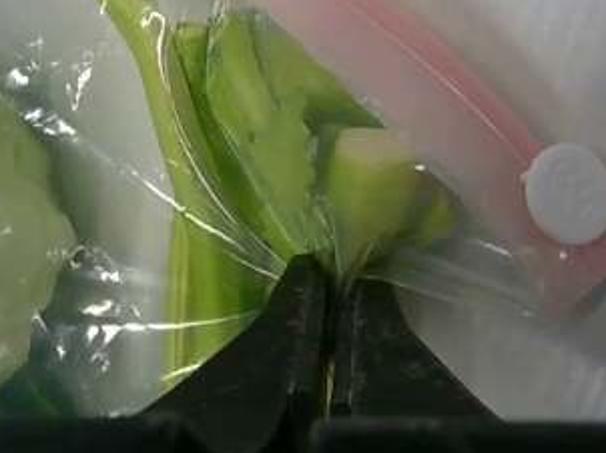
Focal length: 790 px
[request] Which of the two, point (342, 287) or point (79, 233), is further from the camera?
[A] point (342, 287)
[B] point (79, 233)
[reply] [B] point (79, 233)
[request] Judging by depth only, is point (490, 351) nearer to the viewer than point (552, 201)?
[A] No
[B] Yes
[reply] [A] No
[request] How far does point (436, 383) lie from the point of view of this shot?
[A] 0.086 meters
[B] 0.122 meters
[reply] [A] 0.086 meters
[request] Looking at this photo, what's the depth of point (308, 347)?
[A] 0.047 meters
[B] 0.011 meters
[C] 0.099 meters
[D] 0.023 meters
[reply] [C] 0.099 meters
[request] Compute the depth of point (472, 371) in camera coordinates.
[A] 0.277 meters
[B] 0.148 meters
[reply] [B] 0.148 meters
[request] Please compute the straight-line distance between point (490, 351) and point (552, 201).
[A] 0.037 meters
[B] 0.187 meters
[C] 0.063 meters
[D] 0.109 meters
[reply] [A] 0.037 meters
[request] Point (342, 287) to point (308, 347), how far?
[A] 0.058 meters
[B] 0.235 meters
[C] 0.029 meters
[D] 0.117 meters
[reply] [C] 0.029 meters
